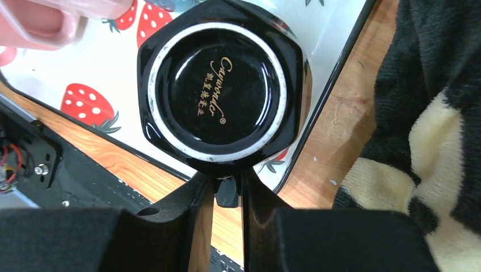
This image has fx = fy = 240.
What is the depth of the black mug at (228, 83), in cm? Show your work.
Physical span ≈ 6.1 cm
Edge pixels: (142, 127), (300, 48)
Span in the image = sqrt((300 - 142)^2 + (127 - 48)^2) = 177 px
Depth = focal length * physical span / span in the image = 240 * 6.1 / 177 = 8.3 cm
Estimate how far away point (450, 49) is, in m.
0.097
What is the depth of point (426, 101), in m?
0.124
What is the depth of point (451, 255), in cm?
9.6
